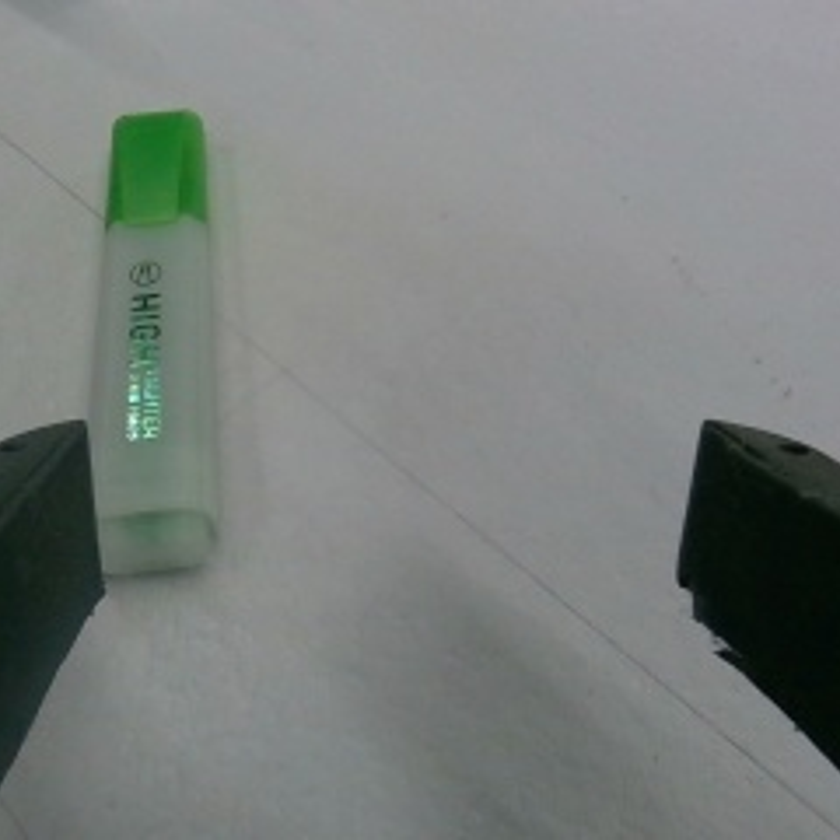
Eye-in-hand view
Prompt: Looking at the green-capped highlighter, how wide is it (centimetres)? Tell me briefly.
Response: Around 2.3 cm across.

